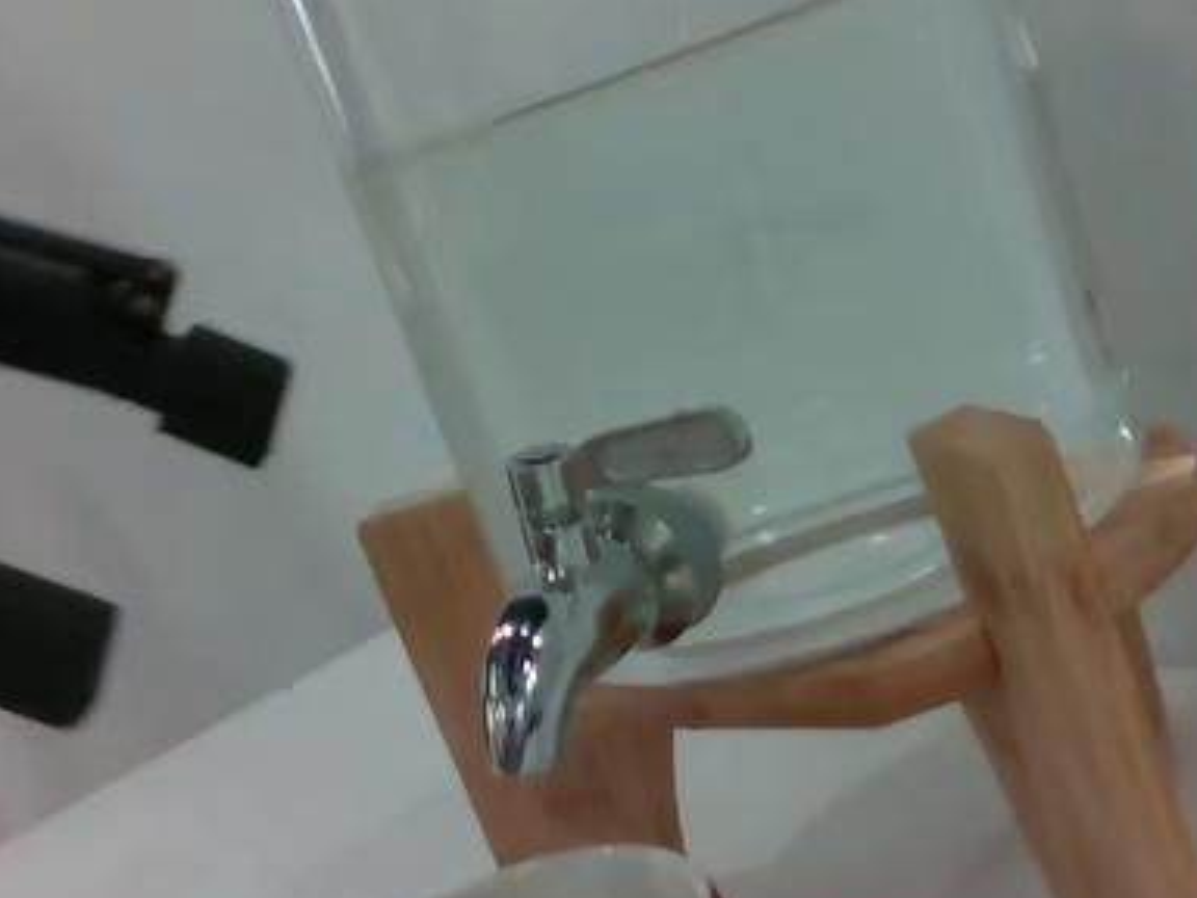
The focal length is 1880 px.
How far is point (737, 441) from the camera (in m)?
0.318
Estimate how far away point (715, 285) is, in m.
0.377
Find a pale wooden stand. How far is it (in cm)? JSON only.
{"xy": [1042, 656], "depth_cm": 34.9}
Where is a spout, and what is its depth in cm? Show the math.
Location: (562, 634)
Endpoints: (486, 746), (627, 552)
Size in pixels = √((627 − 486)² + (746 − 552)²) = 240 px
Physical size ≈ 4.6 cm
Depth = focal length × physical size / size in pixels = 1880 × 4.6 / 240 = 36.0 cm
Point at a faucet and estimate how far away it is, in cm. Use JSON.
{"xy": [618, 547], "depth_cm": 36.3}
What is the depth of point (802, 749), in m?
0.612
